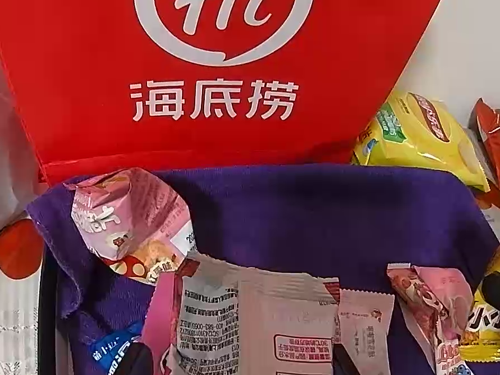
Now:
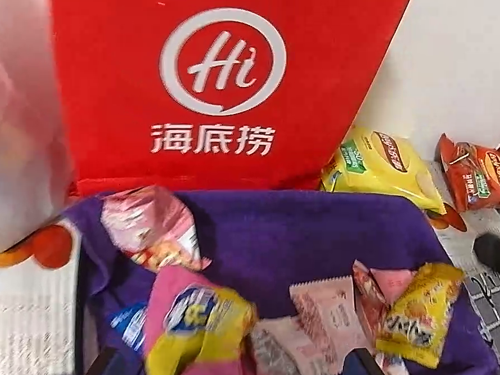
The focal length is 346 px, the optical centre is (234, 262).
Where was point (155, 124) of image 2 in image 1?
[134, 83]
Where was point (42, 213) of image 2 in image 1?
[5, 208]
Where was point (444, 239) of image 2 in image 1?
[491, 221]
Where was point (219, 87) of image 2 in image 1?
[220, 26]
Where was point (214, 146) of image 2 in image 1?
[216, 108]
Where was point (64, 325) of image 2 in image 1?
[35, 352]
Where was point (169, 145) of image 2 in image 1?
[154, 110]
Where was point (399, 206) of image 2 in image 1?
[443, 183]
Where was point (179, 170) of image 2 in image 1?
[172, 144]
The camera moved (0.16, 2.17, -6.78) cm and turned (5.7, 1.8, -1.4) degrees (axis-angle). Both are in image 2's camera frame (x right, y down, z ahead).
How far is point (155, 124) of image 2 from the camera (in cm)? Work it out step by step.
Match in image 1: (134, 83)
Lens distortion: too large to triangulate
Estimated depth ≈ 23.3 cm
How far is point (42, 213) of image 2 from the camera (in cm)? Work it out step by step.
Match in image 1: (5, 208)
Lens distortion: too large to triangulate
Estimated depth ≈ 26.9 cm
